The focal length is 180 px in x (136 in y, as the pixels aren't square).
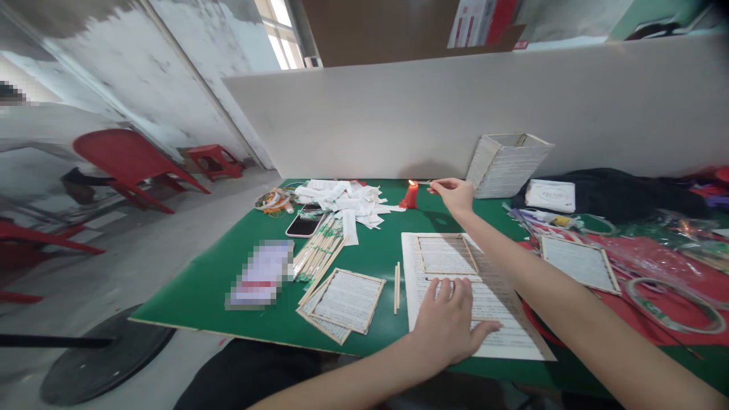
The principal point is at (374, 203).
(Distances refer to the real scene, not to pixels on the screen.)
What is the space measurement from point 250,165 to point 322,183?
281.4 cm

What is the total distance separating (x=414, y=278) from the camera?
343mm

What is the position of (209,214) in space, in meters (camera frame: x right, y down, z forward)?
(-1.559, 0.140, 1.701)

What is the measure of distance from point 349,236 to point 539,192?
0.537 metres

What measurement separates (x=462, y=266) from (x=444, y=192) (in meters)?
0.202

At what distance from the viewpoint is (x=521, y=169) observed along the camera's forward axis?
46.7 cm

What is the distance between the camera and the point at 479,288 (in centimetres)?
32.4

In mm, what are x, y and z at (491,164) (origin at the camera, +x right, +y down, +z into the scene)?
(294, -131, 451)

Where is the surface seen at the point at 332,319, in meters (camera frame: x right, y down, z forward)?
(-0.069, 0.248, 0.290)

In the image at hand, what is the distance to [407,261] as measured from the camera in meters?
0.373

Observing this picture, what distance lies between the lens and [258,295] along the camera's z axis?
32.6 cm

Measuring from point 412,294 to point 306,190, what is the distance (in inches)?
17.01

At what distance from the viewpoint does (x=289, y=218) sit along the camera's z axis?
520mm

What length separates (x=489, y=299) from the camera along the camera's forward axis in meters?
0.305

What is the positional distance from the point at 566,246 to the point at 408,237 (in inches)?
12.72

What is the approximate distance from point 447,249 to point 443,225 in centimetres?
10.1

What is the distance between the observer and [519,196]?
1.718 feet

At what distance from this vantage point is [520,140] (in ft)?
1.669
